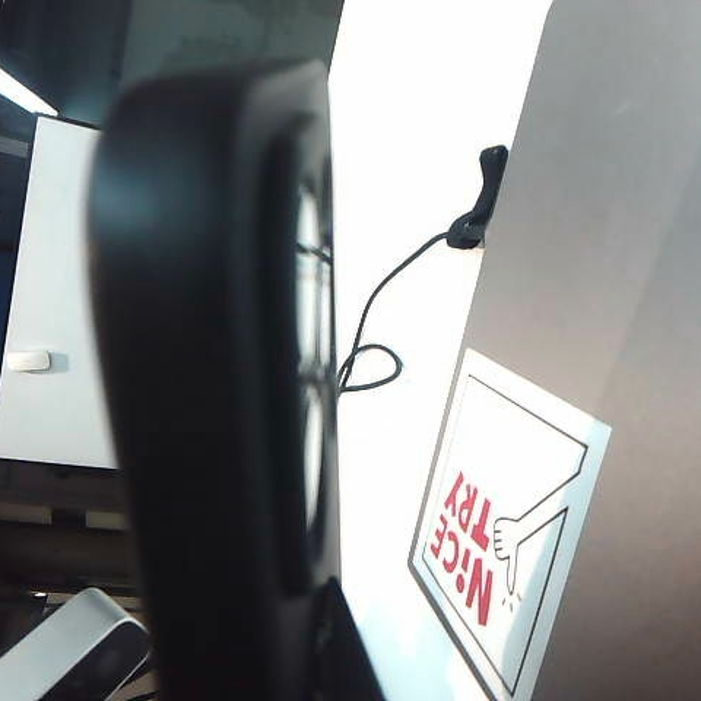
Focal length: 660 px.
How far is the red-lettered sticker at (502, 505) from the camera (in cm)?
22.5
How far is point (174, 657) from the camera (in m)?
0.07
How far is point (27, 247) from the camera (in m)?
2.35
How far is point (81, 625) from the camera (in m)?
0.20
